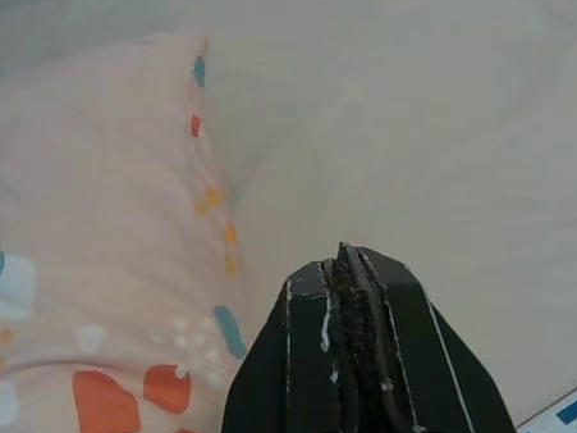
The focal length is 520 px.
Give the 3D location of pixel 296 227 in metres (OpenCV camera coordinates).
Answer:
(0.006, 0.009, 0.420)

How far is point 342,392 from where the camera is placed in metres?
0.065

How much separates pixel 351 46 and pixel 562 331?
35.4 cm

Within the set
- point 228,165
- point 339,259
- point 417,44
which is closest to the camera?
point 339,259

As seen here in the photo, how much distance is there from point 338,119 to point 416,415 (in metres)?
0.443

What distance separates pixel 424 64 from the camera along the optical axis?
51.9 cm

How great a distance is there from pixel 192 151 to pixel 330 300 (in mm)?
290

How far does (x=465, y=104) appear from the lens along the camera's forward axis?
1.567ft

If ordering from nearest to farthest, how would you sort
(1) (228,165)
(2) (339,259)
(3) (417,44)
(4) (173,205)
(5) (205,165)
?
(2) (339,259) → (4) (173,205) → (5) (205,165) → (1) (228,165) → (3) (417,44)

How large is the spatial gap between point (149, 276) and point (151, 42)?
0.766 ft

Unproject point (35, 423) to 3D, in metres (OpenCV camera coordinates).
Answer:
(-0.099, 0.081, 0.200)

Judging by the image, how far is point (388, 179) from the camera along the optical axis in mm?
436

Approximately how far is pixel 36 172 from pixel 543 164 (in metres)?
0.379

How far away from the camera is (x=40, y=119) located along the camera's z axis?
324 mm

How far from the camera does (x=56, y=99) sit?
342 mm

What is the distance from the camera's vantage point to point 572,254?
0.372 metres

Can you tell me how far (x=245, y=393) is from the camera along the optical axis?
2.68 inches

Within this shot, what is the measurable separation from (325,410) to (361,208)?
36.5 centimetres

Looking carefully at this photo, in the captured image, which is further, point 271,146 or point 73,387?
point 271,146

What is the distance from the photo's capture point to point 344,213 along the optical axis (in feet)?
1.385

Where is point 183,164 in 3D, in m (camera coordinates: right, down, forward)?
(-0.069, -0.033, 0.337)

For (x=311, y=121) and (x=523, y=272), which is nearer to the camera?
(x=523, y=272)

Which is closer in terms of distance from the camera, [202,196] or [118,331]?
[118,331]
